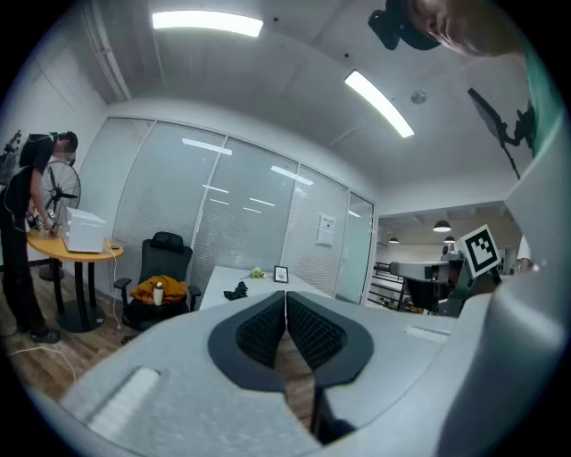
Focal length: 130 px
lens-to-spot at (292,228) distance (feet):
6
lens-to-spot at (252,228) distance (feet):
5
lens-to-spot at (358,215) distance (feet):
8
lens-to-spot at (295,245) distance (feet):
6
lens-to-spot at (285,144) distance (feet):
6
lens-to-spot at (393,180) distance (feet):
8
depth of the spot at (246,108) (feet):
6
